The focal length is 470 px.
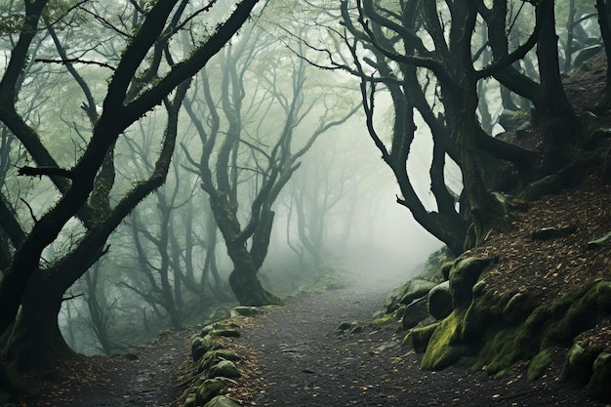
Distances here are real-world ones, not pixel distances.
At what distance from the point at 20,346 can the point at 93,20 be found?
1229 cm

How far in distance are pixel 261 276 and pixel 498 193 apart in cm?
2066

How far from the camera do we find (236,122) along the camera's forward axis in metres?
21.2

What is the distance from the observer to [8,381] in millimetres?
7754

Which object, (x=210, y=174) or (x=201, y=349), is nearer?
(x=201, y=349)

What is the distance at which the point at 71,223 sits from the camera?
35000 mm

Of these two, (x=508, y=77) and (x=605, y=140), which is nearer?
(x=605, y=140)

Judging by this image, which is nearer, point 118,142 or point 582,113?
point 582,113

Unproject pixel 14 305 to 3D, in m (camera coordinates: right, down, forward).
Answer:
(-4.88, 1.72, 7.86)

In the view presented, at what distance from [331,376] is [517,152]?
6.82m

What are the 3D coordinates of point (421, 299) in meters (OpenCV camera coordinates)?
(2.47, 2.05, 10.04)

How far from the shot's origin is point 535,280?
673cm

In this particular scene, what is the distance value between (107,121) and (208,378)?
4354mm

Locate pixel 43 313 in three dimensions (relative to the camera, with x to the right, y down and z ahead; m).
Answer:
(-5.48, 2.31, 9.81)

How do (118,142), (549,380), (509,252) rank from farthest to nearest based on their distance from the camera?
(118,142)
(509,252)
(549,380)

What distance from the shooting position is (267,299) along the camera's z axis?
57.4 ft

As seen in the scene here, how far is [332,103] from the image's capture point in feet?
81.5

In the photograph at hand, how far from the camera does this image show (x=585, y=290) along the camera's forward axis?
218 inches

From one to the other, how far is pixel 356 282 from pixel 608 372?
76.1 feet

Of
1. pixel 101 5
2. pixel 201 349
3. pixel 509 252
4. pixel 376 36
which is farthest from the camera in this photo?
pixel 101 5

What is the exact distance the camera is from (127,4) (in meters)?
15.6

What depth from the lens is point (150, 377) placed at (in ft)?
32.2

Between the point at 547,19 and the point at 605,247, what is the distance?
652 cm
